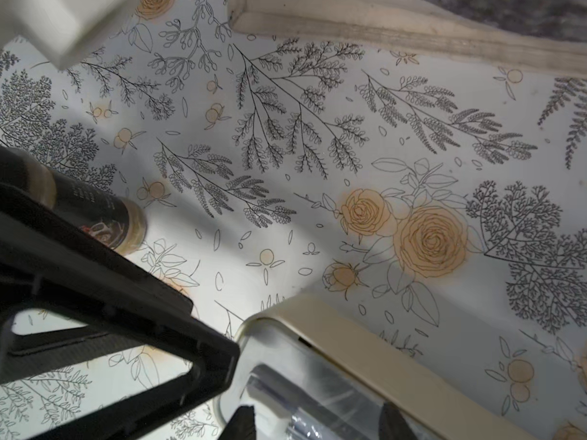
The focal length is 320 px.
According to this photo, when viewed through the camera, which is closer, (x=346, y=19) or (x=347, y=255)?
(x=347, y=255)

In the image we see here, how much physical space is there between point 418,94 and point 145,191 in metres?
0.189

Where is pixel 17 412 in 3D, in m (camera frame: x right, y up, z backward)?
(-0.183, -0.120, -0.220)

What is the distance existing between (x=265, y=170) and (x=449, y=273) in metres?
0.126

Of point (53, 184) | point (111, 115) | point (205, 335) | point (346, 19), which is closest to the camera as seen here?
point (205, 335)

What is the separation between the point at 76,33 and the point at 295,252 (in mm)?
141

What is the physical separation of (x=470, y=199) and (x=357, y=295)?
0.273 feet

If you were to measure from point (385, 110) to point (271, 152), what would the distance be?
0.076 m

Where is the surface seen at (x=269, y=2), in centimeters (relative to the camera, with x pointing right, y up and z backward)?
(-1.5, 13.8, -23.1)

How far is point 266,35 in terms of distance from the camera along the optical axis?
0.232m

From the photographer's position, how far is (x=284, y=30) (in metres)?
0.229

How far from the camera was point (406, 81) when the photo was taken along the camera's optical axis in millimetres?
203

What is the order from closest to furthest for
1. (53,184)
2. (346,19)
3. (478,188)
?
(53,184) → (478,188) → (346,19)

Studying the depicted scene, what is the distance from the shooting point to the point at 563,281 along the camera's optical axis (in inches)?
6.45

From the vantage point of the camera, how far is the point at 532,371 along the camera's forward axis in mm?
159

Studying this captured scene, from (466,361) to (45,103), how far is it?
0.337 metres

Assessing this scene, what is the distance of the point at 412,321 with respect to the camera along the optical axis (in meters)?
0.177

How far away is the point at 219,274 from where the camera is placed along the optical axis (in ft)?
0.678

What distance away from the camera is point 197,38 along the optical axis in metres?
0.244

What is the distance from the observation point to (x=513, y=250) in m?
0.172

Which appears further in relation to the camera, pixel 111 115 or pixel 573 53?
pixel 111 115

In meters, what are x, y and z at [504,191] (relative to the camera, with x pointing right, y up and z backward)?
(0.120, 0.015, -0.179)

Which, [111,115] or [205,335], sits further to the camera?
[111,115]
